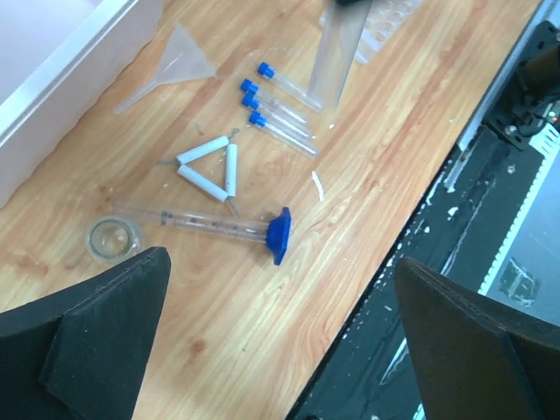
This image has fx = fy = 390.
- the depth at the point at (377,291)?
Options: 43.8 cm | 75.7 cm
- 43.8 cm
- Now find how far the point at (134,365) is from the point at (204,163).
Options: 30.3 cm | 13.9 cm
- 30.3 cm
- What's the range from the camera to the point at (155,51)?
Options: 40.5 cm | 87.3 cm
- 40.5 cm
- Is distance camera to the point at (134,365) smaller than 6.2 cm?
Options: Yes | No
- No
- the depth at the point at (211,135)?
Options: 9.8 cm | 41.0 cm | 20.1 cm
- 41.0 cm
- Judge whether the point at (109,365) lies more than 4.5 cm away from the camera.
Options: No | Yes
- Yes
